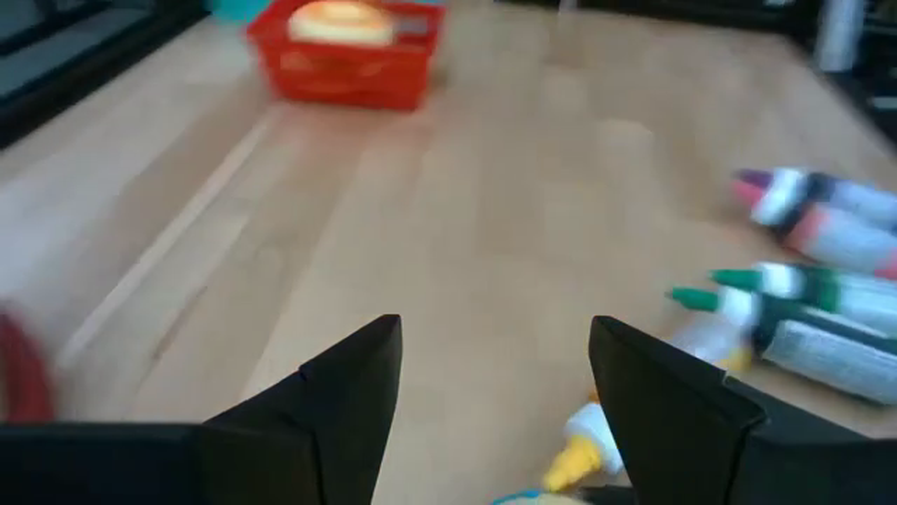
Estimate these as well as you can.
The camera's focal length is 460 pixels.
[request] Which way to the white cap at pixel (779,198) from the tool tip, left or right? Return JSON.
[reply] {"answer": "right"}
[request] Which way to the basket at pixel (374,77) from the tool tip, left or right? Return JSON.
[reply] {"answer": "left"}
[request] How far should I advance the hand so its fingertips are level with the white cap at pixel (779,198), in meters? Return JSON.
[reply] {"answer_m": 0.210}
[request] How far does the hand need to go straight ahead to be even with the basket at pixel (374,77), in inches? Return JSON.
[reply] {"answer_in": 11.9}
